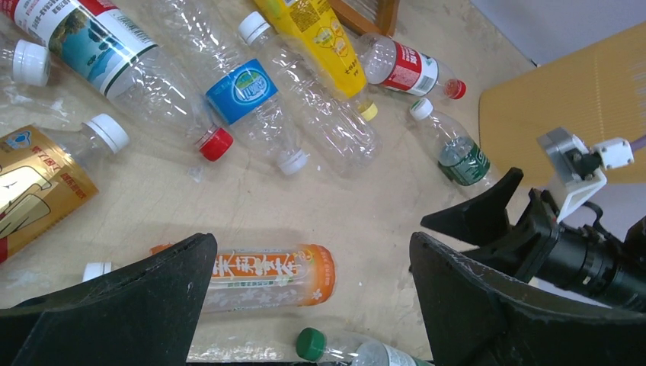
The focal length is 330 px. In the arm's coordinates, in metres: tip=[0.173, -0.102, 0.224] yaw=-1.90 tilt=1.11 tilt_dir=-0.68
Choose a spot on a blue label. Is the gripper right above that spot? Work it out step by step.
Blue label: at (245, 88)
Where the gripper would land: (192, 238)
Gap right in the image ≈ 0.025 m
Gap up in the image ≈ 0.142 m
Image right, in the arm's axes = (cos(yaw), sin(yaw)) = (cos(-1.90), sin(-1.90)) = (-0.323, -0.946)
Image up, in the arm's axes = (-sin(yaw), cos(yaw)) = (0.946, -0.323)
Move = gap right × image right + gap up × image up = 0.025 × (-0.323, -0.946) + 0.142 × (0.946, -0.323) = (0.126, -0.070) m
Goal = tip + move = (0.173, -0.102) + (0.126, -0.070) = (0.299, -0.172) m
Length of the move = √(0.126² + (-0.070)²) = 0.144 m
Lined up (within 0.02 m)? 0.144 ≥ 0.02, so no
